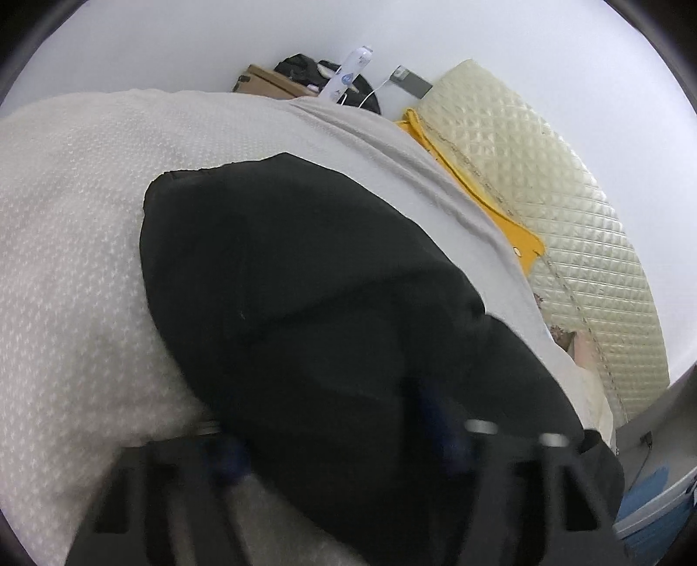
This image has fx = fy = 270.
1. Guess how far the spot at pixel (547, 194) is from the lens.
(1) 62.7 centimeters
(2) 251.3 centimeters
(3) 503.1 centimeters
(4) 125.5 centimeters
1
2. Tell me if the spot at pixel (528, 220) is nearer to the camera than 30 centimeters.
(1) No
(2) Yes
1
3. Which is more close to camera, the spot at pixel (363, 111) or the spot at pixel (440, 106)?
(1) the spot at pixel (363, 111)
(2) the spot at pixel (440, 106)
1
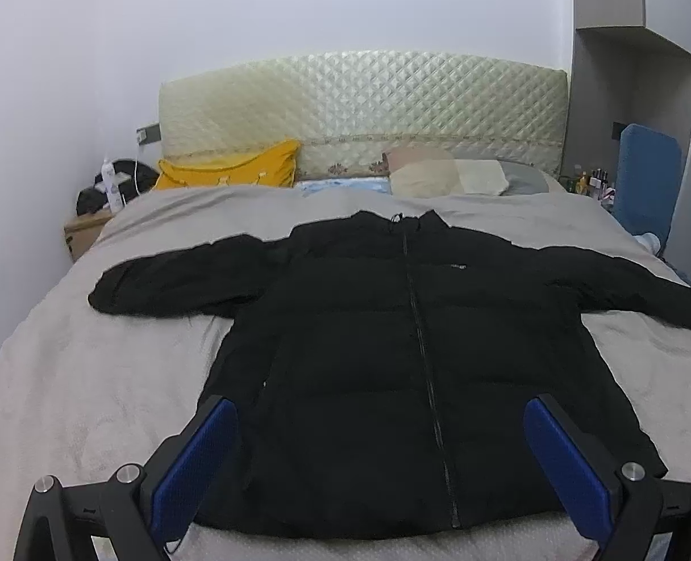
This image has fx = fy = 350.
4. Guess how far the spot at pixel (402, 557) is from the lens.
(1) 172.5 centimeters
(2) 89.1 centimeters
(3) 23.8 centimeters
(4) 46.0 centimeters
3
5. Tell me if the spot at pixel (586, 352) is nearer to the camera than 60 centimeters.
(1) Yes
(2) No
1
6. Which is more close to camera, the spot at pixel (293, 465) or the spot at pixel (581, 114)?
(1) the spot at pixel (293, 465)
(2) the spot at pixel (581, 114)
1
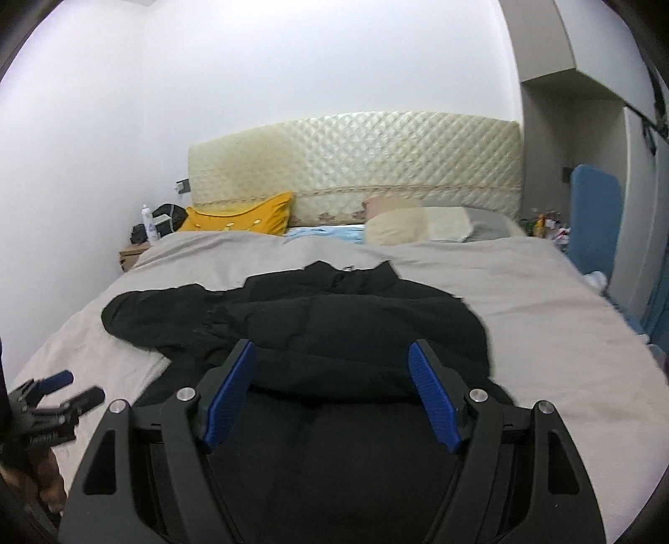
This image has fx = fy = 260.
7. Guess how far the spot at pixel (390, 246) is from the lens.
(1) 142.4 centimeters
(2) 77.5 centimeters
2
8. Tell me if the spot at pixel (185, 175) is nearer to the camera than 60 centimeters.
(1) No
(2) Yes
1
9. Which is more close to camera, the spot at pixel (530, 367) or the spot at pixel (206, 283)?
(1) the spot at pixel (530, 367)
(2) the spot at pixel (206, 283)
1
